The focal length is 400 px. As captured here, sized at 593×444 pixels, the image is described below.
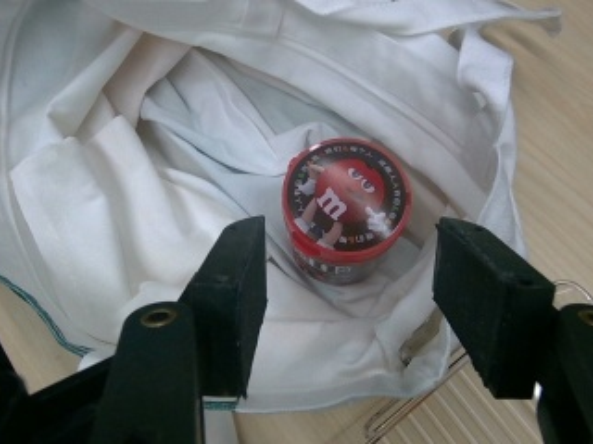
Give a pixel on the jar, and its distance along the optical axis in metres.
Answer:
(347,208), 0.193 metres

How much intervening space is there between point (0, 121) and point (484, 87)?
0.265 m

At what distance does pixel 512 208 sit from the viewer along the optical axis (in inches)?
6.51

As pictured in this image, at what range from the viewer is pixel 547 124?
296 millimetres

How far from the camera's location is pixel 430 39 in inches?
8.98

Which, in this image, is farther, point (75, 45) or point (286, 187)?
point (75, 45)

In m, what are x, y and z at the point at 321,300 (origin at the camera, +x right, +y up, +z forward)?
(0.015, -0.047, 0.241)

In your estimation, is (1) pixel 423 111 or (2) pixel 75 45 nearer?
(1) pixel 423 111

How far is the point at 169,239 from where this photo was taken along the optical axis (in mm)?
253

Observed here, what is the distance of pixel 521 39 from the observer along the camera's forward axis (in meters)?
0.323

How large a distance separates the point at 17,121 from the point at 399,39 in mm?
234

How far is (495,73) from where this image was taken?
0.546 ft

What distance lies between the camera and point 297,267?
0.257m

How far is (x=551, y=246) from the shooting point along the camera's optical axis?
0.265 m

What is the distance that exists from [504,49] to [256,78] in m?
0.204

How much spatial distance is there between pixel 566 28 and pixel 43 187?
0.407 meters

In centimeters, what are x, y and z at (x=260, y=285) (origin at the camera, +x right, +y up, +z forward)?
(-0.8, -1.4, 9.1)
